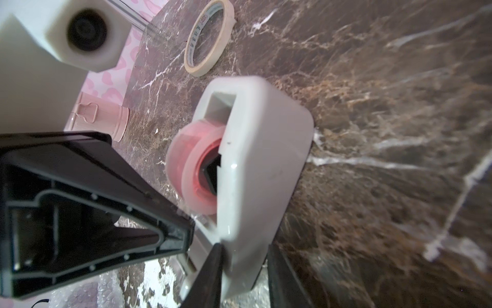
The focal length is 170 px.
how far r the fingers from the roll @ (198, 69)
Around 19.1 cm.
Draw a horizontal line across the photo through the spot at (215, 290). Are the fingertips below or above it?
Above.
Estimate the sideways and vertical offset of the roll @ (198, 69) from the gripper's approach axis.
5.6 cm to the left and 8.0 cm up.
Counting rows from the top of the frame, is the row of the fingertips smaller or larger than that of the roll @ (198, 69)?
Larger.
